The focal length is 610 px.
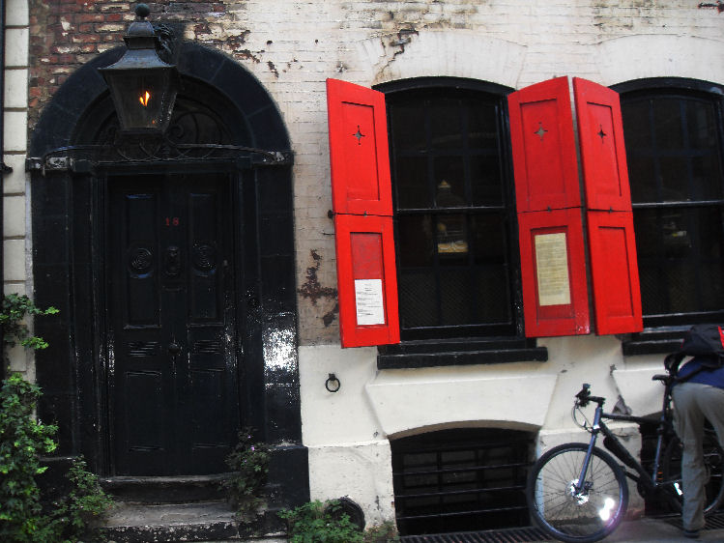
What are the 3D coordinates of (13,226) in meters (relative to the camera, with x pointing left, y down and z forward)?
(2.57, -0.33, 4.52)

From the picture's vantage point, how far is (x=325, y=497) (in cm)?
443

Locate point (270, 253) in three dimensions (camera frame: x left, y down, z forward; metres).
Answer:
(0.69, -0.13, 4.59)

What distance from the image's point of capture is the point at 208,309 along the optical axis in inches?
187

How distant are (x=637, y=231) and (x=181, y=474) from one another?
163 inches

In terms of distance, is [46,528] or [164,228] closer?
[46,528]

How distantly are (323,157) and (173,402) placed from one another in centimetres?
221

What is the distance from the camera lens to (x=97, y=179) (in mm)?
4674

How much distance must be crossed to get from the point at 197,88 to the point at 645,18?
12.1 feet

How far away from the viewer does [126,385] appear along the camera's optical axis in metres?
4.70

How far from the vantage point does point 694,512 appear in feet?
13.5

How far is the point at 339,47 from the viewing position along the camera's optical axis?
4777 millimetres

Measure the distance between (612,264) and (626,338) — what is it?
65cm

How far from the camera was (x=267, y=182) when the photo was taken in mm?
4636

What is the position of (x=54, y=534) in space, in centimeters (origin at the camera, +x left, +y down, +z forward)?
(205, 176, 410)

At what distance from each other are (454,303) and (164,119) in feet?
8.40

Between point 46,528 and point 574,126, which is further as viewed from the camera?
point 574,126

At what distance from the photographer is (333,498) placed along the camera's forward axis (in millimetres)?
4437

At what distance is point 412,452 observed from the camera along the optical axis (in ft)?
15.8

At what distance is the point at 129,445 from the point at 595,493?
11.2 ft
